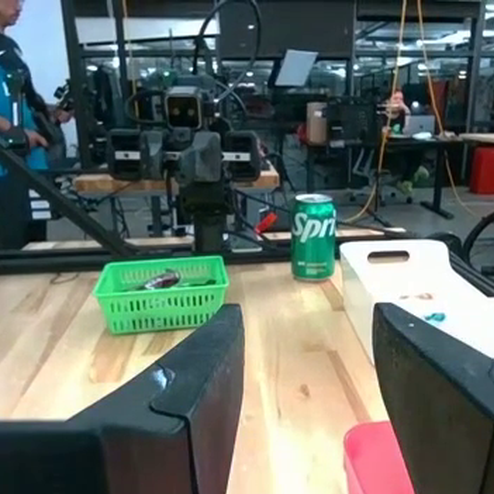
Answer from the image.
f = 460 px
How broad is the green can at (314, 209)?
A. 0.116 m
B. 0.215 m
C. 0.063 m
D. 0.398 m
C
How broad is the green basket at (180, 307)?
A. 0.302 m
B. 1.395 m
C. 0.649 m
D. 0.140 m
D
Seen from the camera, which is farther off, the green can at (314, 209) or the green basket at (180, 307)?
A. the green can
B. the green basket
A
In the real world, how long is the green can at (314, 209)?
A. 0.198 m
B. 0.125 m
B
